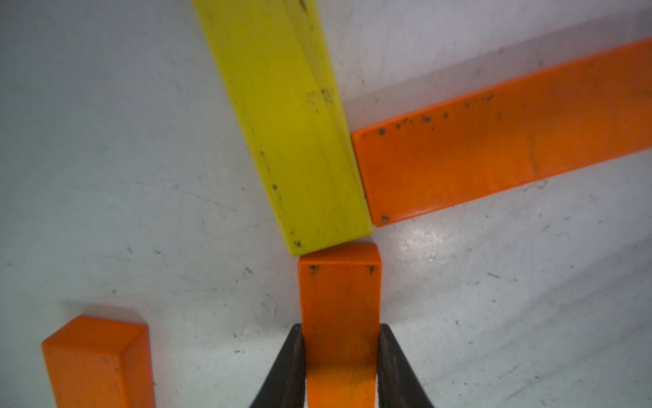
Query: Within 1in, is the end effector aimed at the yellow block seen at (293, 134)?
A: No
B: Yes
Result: A: No
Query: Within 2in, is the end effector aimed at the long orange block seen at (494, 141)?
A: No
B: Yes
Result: A: No
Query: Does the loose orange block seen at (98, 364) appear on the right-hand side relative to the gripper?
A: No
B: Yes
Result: A: No
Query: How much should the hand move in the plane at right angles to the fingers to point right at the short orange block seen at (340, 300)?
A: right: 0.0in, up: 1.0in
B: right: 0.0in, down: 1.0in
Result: A: right: 0.0in, up: 1.0in
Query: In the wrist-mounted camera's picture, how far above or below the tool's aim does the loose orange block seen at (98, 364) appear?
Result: Down: 0.1in.
